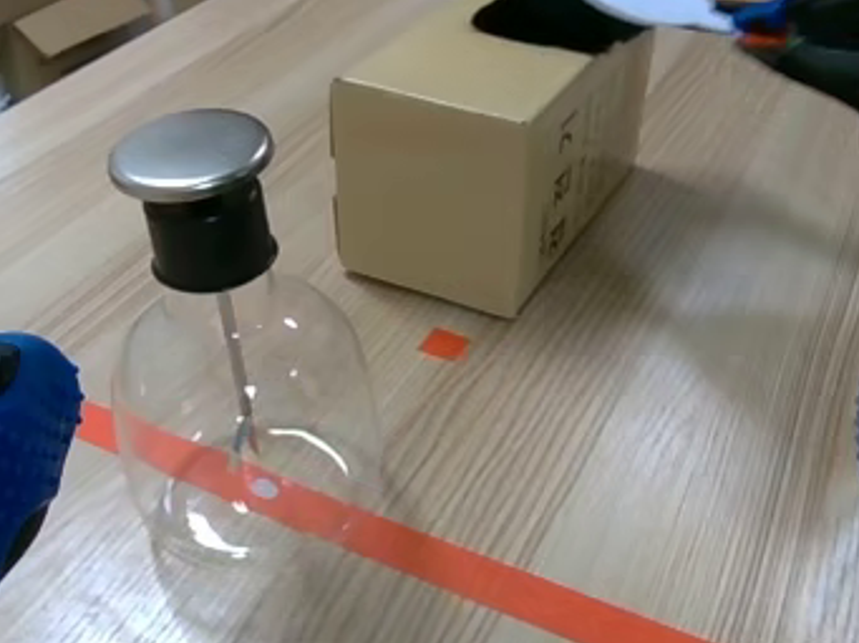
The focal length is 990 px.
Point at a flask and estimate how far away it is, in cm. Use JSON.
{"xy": [240, 376], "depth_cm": 32.1}
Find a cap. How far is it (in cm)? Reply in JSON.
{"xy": [195, 162], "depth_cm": 28.7}
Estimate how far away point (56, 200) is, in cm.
57.3
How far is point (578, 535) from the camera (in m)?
0.370
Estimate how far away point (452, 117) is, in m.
0.423
